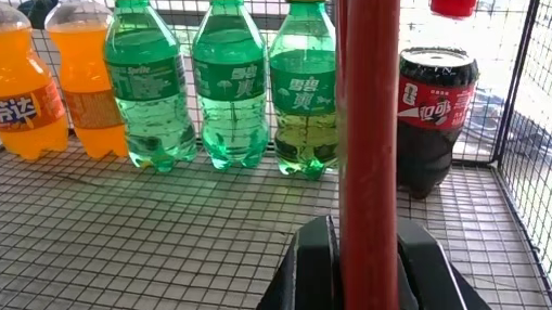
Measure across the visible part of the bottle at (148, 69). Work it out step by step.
True size ≈ 5.9 cm
Opposite edges: (111, 79), (181, 61)
Size in the image = √((181 − 111)² + (79 − 61)²) = 72 px
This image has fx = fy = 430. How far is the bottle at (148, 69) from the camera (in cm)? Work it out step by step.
Depth = focal length × true size / size in the image = 430 × 5.9 / 72 = 35.2 cm
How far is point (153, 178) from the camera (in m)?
0.394
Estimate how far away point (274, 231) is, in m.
0.327
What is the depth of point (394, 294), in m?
0.060
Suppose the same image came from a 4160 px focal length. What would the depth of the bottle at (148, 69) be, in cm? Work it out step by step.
Depth = focal length × true size / size in the image = 4160 × 5.9 / 72 = 340.9 cm
